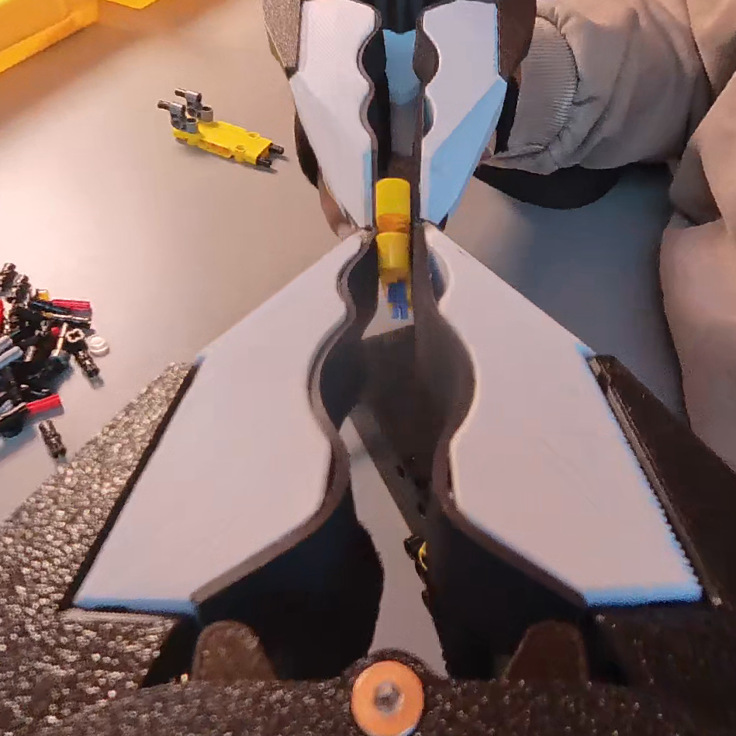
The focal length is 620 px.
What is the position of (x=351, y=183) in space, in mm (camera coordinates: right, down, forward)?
(-3, -49, 161)

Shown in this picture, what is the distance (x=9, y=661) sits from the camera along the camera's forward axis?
0.064 m

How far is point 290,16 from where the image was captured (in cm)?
19.5

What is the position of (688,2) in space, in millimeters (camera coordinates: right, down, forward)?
(192, -218, 339)

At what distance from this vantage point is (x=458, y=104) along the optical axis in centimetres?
16.9

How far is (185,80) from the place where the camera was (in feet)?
1.399

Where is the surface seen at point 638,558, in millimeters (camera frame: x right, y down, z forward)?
(30, 20, 68)

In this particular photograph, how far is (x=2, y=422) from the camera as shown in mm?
245

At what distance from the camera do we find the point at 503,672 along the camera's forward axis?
0.699 ft

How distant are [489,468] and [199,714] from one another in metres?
0.041

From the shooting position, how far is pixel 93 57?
1.411 ft

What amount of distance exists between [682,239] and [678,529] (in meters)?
0.295

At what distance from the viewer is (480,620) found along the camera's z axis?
0.256 ft

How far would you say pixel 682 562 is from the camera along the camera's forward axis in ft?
0.223
